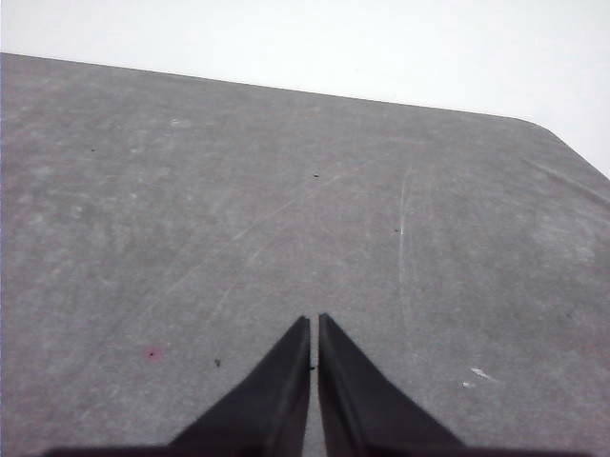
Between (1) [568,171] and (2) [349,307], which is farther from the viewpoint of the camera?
(1) [568,171]

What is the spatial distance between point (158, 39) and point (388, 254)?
0.52 m

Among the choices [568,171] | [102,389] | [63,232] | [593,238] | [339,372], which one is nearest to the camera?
[339,372]

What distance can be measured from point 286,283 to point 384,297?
7.1cm

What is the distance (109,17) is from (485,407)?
696 mm

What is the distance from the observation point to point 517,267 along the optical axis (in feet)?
1.18

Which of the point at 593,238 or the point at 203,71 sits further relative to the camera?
the point at 203,71

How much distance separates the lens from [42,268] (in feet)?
0.94

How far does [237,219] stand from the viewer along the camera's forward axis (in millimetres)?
366

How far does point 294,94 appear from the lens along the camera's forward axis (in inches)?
26.56

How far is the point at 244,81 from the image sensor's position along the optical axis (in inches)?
27.18

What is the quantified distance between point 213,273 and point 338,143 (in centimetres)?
28.6

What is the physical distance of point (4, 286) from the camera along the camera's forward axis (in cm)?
27.0

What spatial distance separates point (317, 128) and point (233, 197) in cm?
21.9

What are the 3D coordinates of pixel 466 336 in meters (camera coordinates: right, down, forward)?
(0.101, 0.072, 0.286)

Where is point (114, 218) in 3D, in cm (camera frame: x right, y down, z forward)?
(-15.7, -0.7, 34.3)

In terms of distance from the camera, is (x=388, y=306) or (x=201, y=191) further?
(x=201, y=191)

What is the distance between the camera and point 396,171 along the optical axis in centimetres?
48.5

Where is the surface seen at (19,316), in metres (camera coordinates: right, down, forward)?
(-0.171, 0.052, 0.252)

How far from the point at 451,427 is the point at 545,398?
0.07 meters

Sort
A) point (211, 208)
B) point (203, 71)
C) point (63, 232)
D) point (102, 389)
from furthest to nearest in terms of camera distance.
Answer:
1. point (203, 71)
2. point (211, 208)
3. point (63, 232)
4. point (102, 389)

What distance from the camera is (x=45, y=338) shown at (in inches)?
9.53

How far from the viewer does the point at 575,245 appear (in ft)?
1.32
